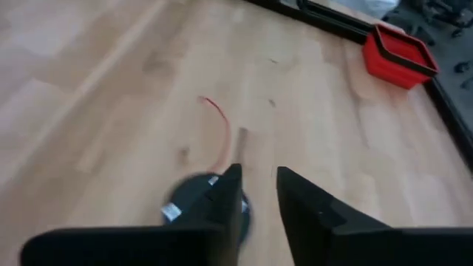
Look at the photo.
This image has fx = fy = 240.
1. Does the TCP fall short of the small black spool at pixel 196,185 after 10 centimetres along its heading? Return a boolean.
False
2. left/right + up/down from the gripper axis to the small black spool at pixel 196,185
4.4 centimetres left, 4.9 centimetres down
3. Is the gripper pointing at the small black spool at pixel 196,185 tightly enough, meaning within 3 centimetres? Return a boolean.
False
